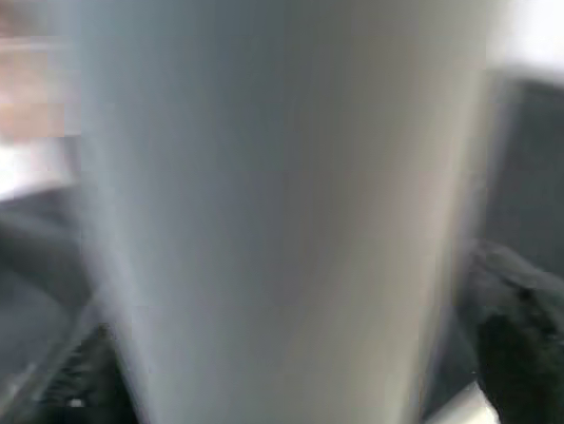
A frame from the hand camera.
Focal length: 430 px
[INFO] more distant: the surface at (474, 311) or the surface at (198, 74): the surface at (474, 311)
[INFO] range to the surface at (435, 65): 0.041 m
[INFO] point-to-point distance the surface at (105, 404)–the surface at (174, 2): 0.053 m
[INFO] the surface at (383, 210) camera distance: 0.047 m
